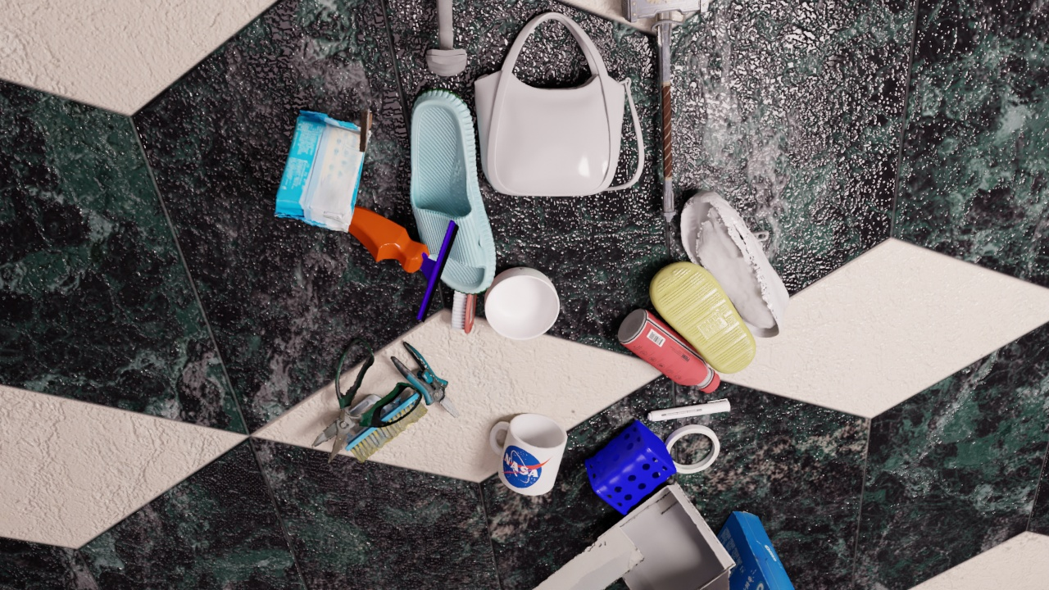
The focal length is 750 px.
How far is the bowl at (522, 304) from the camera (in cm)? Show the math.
Opposite edges: (484, 302), (560, 303)
True size across the line of sight ≈ 10.7 cm
Size in pixels = √((560 - 484)² + (303 - 302)²) = 76 px
Distance = focal length × true size / size in pixels = 750 × 10.7 / 76 = 105.6 cm
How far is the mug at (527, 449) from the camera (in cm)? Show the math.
Opposite edges: (527, 413), (527, 495)
True size across the line of sight ≈ 12.9 cm
Size in pixels = 495 - 413 = 82 px
Distance = focal length × true size / size in pixels = 750 × 12.9 / 82 = 118.0 cm
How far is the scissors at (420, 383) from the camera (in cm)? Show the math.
Opposite edges: (395, 357), (452, 416)
True size across the line of sight ≈ 12.3 cm
Size in pixels = √((452 - 395)² + (416 - 357)²) = 82 px
Distance = focal length × true size / size in pixels = 750 × 12.3 / 82 = 112.5 cm
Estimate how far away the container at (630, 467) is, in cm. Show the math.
Opposite edges: (596, 494), (661, 440)
True size across the line of sight ≈ 13.6 cm
Size in pixels = √((661 - 596)² + (494 - 440)²) = 85 px
Distance = focal length × true size / size in pixels = 750 × 13.6 / 85 = 120.0 cm
